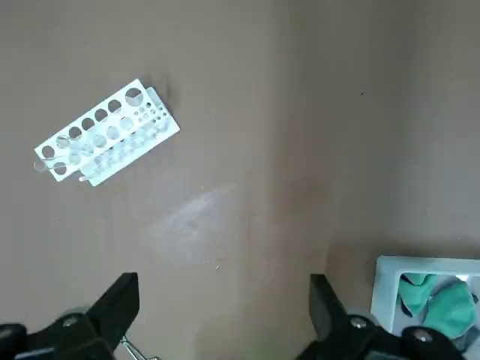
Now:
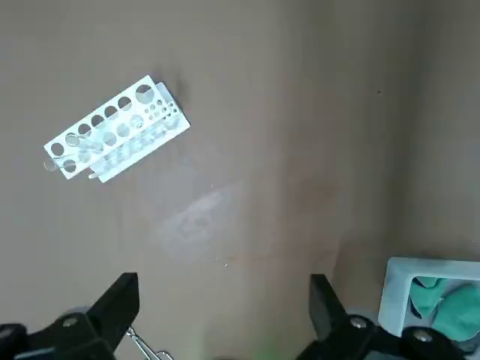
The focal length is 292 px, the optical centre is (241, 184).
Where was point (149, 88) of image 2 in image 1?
[139, 93]
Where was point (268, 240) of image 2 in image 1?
[258, 241]
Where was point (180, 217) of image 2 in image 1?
[171, 220]
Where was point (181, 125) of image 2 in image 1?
[170, 128]
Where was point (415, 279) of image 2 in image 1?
[403, 276]
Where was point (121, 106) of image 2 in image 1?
[111, 110]
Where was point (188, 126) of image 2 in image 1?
[178, 129]
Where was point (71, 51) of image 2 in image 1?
[62, 56]
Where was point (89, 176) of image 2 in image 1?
[80, 179]
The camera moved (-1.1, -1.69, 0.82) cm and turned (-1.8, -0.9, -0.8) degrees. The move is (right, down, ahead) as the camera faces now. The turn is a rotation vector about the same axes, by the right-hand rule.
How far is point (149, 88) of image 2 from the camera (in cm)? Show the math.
Same point in image 1: (139, 93)
Lens distortion: small
Without the rotation = (139, 93) rotated by (1.8, 0.9, 0.8) degrees = (144, 82)
Disparity in y = 82 - 88 = -6 px, too small to triangulate
Estimated depth: about 49.7 cm
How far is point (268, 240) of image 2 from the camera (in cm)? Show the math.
Same point in image 1: (258, 241)
Lens distortion: small
Without the rotation = (258, 241) rotated by (1.8, 0.9, 0.8) degrees = (262, 232)
Disparity in y = 232 - 240 = -8 px, too small to triangulate
Estimated depth: about 63.1 cm
